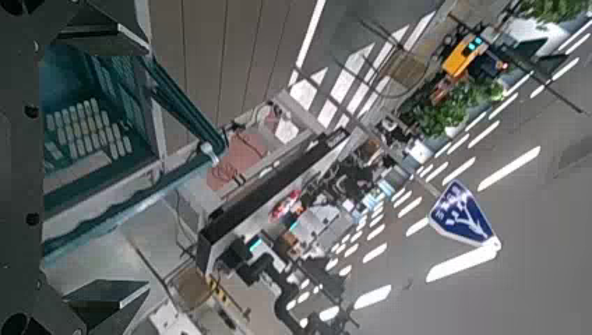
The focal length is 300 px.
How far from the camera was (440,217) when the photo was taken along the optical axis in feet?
6.444

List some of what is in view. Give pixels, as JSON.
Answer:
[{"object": "crate", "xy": [84, 133]}]

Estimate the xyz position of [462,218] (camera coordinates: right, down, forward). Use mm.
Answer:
(1091, 315, 1996)

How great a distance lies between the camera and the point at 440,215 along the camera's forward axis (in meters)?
1.968

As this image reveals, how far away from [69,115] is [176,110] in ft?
0.704

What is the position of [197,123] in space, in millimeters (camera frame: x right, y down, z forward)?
(-90, -43, 271)

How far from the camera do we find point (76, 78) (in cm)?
38.7

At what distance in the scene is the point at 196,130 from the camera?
10.70 inches

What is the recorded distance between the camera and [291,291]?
172.1 centimetres

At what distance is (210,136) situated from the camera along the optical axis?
0.875 feet

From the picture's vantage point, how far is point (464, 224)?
6.474ft

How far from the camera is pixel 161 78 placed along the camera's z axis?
0.272 m
